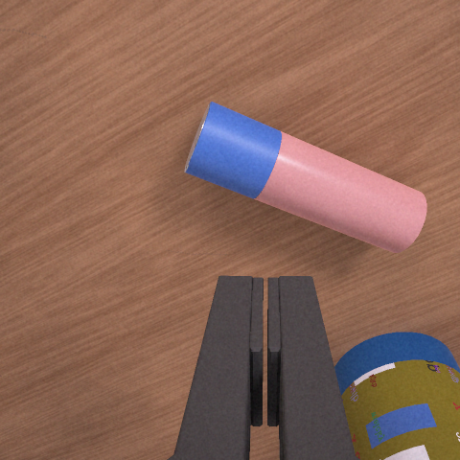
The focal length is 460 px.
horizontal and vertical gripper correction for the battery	right: 11 millimetres, up: 7 millimetres
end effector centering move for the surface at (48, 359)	left: 87 millimetres, down: 79 millimetres
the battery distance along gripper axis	47 millimetres
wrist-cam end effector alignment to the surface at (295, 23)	right: 8 millimetres, up: 44 millimetres
